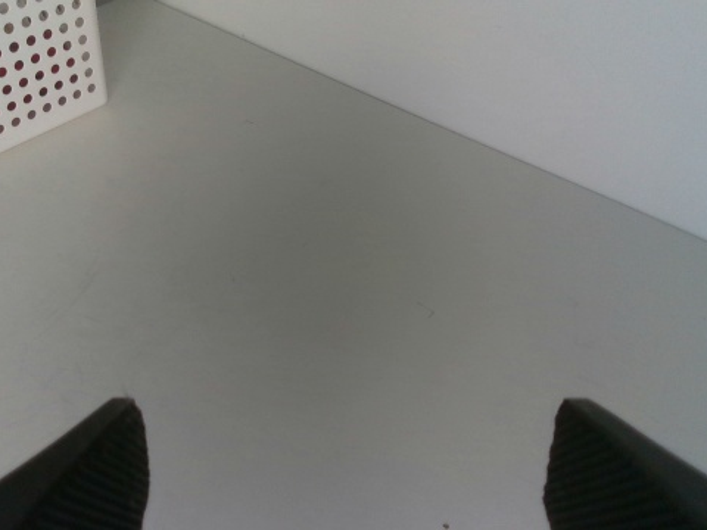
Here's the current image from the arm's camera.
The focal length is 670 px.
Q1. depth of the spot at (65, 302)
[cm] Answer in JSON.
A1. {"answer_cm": 47.0}

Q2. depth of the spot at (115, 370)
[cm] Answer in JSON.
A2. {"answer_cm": 43.2}

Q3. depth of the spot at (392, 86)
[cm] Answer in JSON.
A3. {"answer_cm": 69.6}

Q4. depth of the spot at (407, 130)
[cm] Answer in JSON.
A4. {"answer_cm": 65.9}

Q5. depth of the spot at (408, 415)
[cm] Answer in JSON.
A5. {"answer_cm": 42.9}

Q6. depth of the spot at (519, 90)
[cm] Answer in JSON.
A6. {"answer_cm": 61.1}

